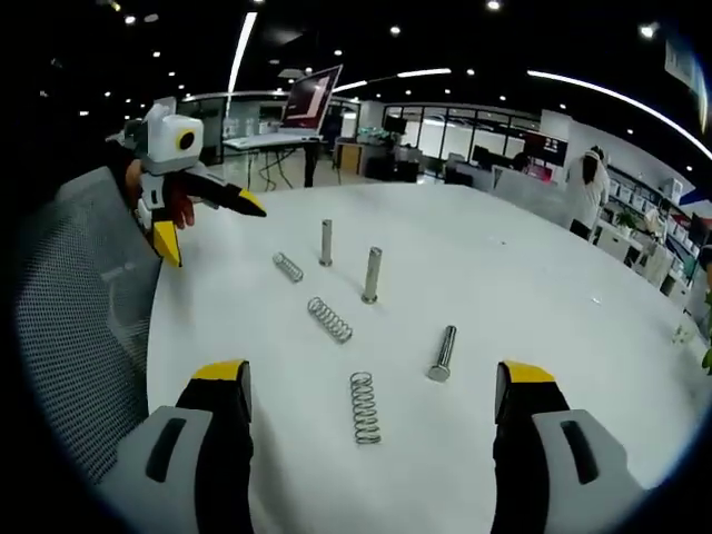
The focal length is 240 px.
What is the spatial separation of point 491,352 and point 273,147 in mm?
653

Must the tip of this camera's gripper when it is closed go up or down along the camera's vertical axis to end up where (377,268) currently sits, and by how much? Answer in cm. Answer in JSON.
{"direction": "up", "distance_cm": 5.7}

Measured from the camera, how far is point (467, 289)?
0.925 ft

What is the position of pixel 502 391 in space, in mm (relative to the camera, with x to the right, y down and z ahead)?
(61, 57, 81)

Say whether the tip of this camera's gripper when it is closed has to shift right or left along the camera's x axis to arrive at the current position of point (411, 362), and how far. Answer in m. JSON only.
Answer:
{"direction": "right", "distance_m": 0.033}

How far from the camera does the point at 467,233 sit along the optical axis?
18.70 inches

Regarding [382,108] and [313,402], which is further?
[382,108]

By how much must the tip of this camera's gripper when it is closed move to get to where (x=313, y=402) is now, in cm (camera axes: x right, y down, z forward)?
(-4.0, 3.4, 1.4)

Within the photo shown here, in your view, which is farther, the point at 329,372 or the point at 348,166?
the point at 348,166

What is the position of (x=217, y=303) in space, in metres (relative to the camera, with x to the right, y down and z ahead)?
(-0.153, 0.041, 0.207)

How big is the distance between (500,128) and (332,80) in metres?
4.933

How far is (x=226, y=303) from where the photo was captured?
210 mm

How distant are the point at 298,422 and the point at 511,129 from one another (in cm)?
545.5

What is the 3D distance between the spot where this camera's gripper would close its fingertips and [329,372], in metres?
0.054

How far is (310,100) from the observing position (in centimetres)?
63.0

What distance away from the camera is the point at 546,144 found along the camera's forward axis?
2.355 metres

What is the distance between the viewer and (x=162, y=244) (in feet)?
0.455

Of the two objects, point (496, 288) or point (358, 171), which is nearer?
point (496, 288)

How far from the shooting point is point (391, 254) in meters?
0.345

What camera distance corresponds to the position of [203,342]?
0.532ft

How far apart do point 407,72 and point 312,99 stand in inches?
193.09

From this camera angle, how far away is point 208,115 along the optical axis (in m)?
3.659

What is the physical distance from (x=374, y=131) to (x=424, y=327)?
5.267 meters

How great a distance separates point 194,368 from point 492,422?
233 millimetres

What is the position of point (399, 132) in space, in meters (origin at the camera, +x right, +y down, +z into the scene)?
(0.725, -2.753, 4.415)

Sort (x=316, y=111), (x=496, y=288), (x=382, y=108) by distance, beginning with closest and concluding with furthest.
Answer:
(x=496, y=288) → (x=316, y=111) → (x=382, y=108)

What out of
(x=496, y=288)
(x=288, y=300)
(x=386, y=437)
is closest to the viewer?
(x=386, y=437)
